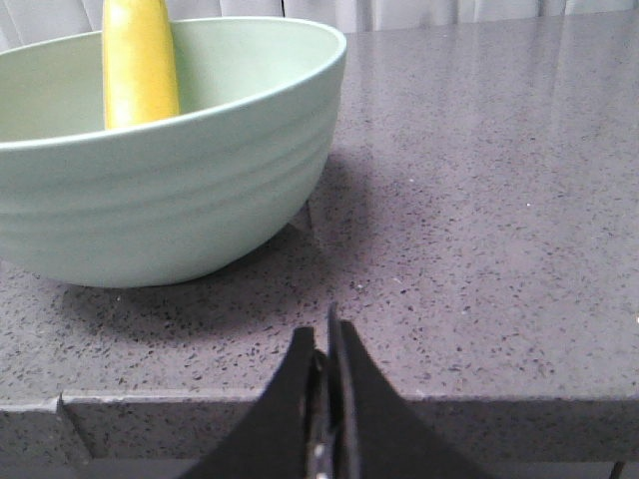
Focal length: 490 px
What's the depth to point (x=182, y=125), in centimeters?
Around 15.1 centimeters

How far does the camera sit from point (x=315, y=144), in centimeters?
Around 20.2 centimeters

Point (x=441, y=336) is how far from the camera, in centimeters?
Around 19.6 centimeters

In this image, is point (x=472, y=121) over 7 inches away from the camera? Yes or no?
Yes

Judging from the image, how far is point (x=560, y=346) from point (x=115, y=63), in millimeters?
Around 252 millimeters

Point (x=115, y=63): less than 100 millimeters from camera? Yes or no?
No

